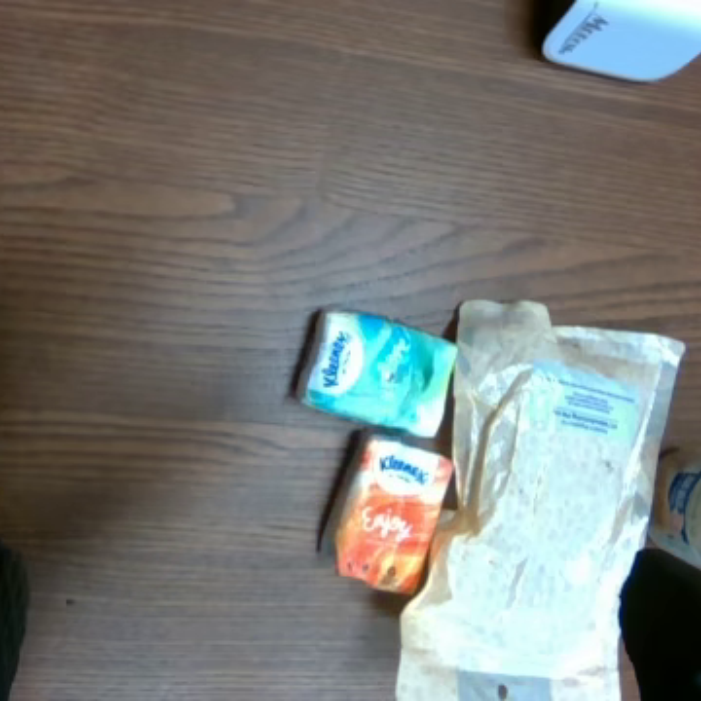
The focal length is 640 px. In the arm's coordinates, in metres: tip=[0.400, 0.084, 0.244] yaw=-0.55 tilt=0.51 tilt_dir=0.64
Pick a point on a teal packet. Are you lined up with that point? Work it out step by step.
Teal packet: at (378, 368)
Going straight down, the gripper lands at: (218, 421)
Offset right in the image ≈ 0.080 m
Offset up in the image ≈ 0.029 m
Image right, in the arm's axes = (cos(yaw), sin(yaw)) = (cos(-0.55), sin(-0.55)) = (0.853, -0.523)
Image up, in the arm's axes = (-sin(yaw), cos(yaw)) = (0.523, 0.853)
Move = offset right × image right + offset up × image up = 0.080 × (0.853, -0.523) + 0.029 × (0.523, 0.853) = (0.083, -0.017) m
New position = tip + move = (0.400, 0.084) + (0.083, -0.017) = (0.483, 0.067) m
Length of the move = √(0.083² + (-0.017)²) = 0.085 m
Lined up (within 0.02 m)? 0.085 ≥ 0.02, so no
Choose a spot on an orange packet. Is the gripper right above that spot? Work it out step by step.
Orange packet: at (400, 476)
Going straight down, the gripper lands at: (218, 421)
Offset right in the image ≈ 0.094 m
Offset up in the image ≈ -0.027 m
Image right, in the arm's axes = (cos(yaw), sin(yaw)) = (cos(-0.55), sin(-0.55)) = (0.853, -0.523)
Image up, in the arm's axes = (-sin(yaw), cos(yaw)) = (0.523, 0.853)
Move = offset right × image right + offset up × image up = 0.094 × (0.853, -0.523) + (-0.027) × (0.523, 0.853) = (0.066, -0.072) m
New position = tip + move = (0.400, 0.084) + (0.066, -0.072) = (0.466, 0.012) m
Length of the move = √(0.066² + (-0.072)²) = 0.098 m
Lined up (within 0.02 m)? 0.098 ≥ 0.02, so no
